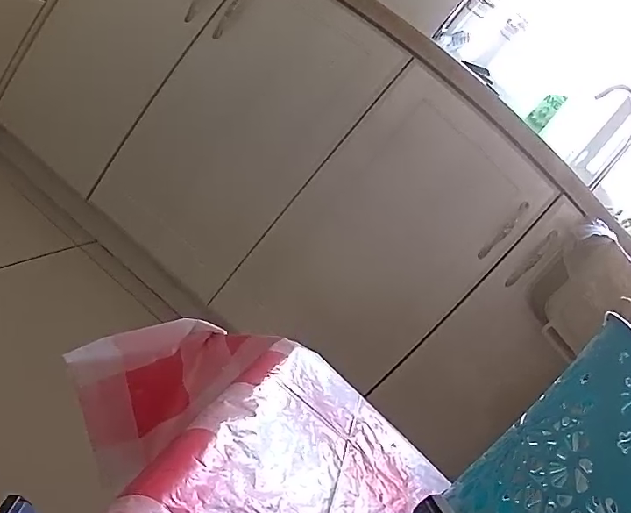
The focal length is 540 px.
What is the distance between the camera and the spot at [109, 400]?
13.8 in
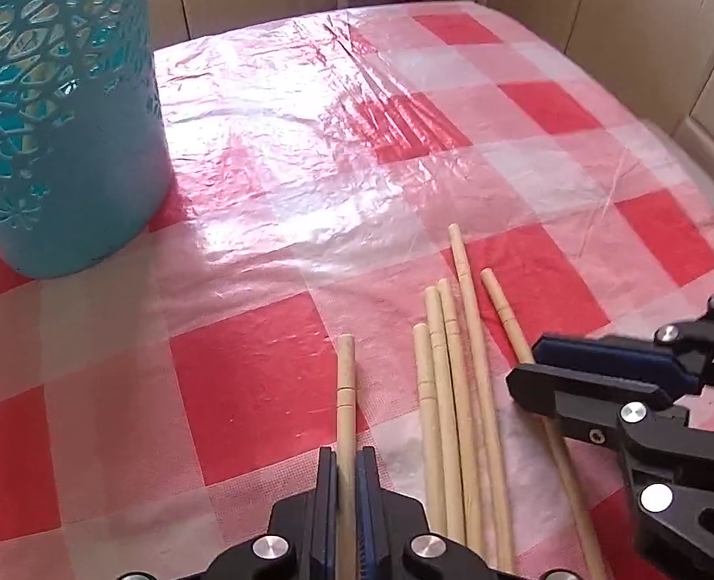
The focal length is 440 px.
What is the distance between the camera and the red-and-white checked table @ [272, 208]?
7.2 in
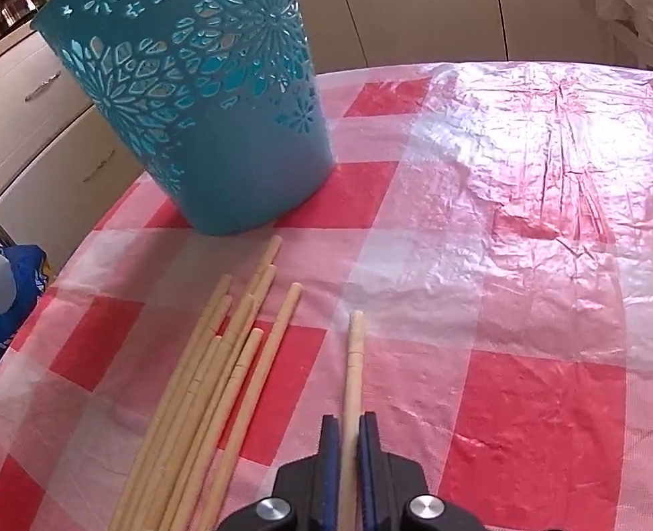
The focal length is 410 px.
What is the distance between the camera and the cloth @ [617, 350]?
4.3 in
